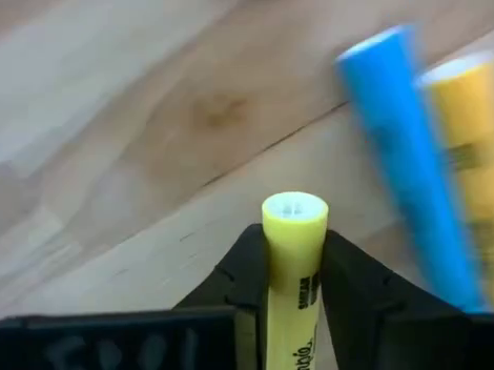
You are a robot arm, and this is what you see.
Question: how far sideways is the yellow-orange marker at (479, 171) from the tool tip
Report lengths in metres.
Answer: right 0.053 m

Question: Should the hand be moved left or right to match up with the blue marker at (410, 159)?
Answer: right

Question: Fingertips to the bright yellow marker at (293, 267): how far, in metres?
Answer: 0.019 m

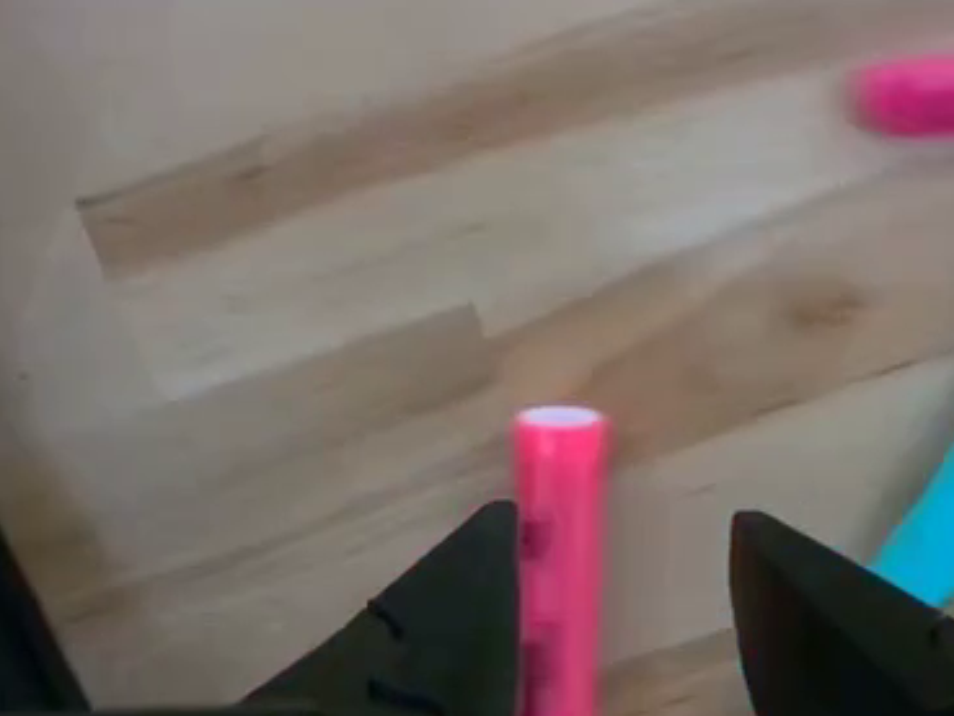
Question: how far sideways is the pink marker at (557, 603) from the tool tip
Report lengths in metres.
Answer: left 0.011 m

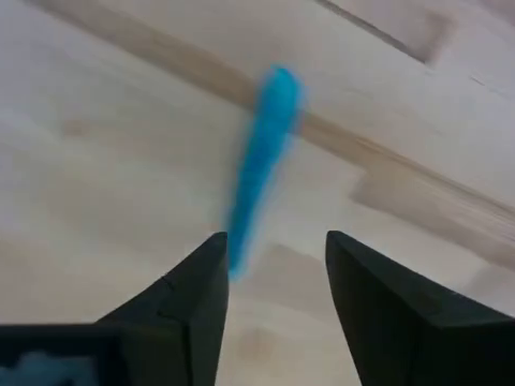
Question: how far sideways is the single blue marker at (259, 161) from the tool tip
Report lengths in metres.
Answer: left 0.008 m

